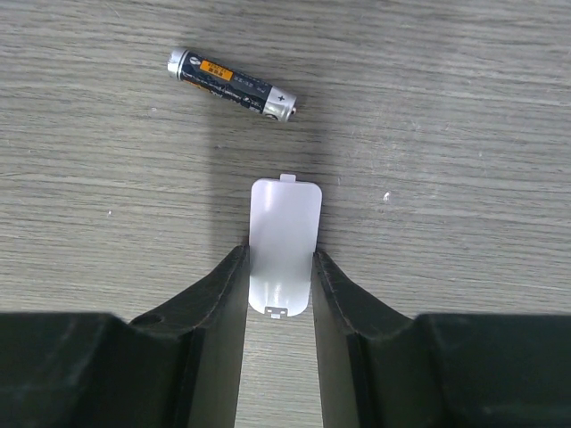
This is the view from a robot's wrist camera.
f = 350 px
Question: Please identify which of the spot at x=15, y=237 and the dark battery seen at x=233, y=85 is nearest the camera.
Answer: the dark battery seen at x=233, y=85

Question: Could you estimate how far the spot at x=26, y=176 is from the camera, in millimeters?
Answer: 138 millimeters

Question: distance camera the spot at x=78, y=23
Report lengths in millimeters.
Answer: 113 millimeters

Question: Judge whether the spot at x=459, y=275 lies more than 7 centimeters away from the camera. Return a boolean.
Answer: true

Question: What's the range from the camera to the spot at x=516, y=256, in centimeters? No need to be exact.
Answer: 15 centimeters

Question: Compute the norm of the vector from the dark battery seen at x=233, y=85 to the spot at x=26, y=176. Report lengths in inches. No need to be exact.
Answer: 4 inches

